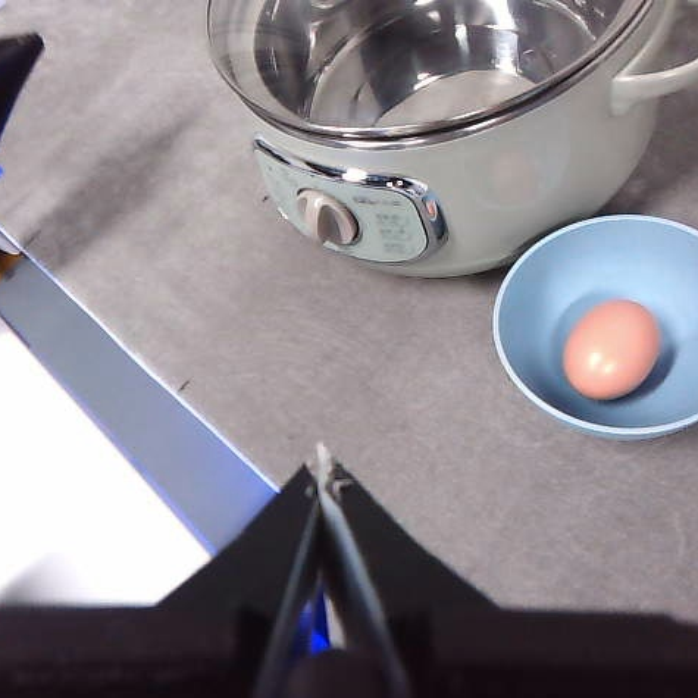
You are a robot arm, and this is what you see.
If you guide a person sharing the camera's view toward the egg @ (x=613, y=344) by clock directions, with 12 straight ahead, is it closer to 9 o'clock or 3 o'clock? Answer in JSON.
=> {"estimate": "3 o'clock"}
For the longest reach from an image edge to the egg @ (x=613, y=344), should the arm enter from the left or right edge? Answer in JSON.
=> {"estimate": "left"}
